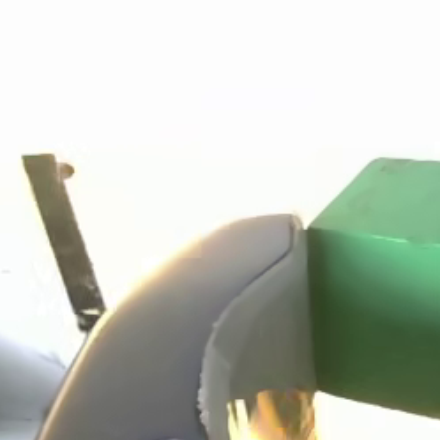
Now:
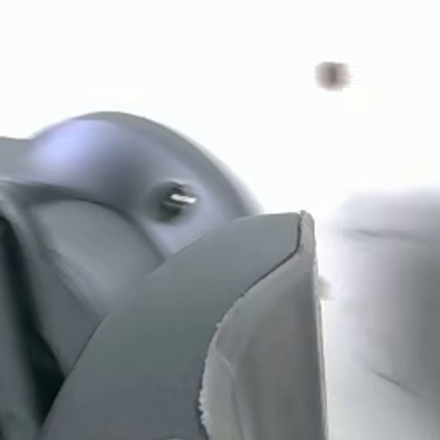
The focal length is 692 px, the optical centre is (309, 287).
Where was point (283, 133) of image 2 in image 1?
out of view
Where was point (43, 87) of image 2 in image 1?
out of view
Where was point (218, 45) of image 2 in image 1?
out of view
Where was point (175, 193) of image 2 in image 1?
out of view
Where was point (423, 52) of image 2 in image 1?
out of view
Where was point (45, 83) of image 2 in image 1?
out of view
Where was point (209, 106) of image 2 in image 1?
out of view
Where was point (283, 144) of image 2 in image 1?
out of view
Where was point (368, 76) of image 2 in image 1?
out of view
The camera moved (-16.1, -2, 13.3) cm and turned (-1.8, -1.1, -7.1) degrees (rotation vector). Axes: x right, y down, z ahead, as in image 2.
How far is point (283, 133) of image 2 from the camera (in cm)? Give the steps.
Same point in image 1: out of view, so can't triangulate
Depth by eye ≈ 20.9 cm
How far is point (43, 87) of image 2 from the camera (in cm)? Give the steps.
Same point in image 1: out of view, so can't triangulate
Depth by eye ≈ 23.0 cm
